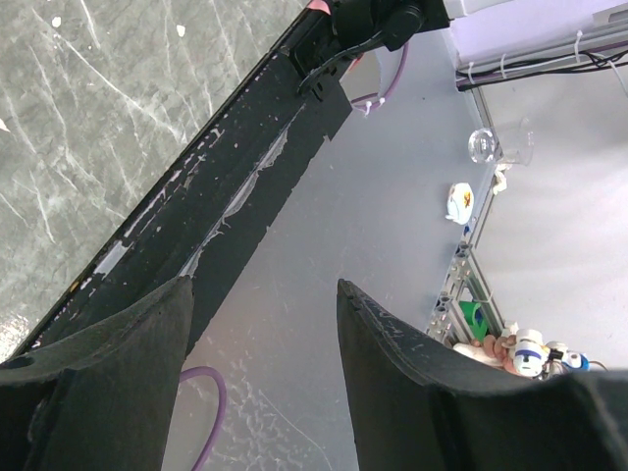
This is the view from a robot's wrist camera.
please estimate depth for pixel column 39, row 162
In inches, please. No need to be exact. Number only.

11

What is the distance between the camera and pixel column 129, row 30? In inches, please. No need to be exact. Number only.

13

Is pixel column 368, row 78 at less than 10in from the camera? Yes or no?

No.

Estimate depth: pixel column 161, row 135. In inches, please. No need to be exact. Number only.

14

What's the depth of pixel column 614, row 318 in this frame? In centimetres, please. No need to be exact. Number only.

152

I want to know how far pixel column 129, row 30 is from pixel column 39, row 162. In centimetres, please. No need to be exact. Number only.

13

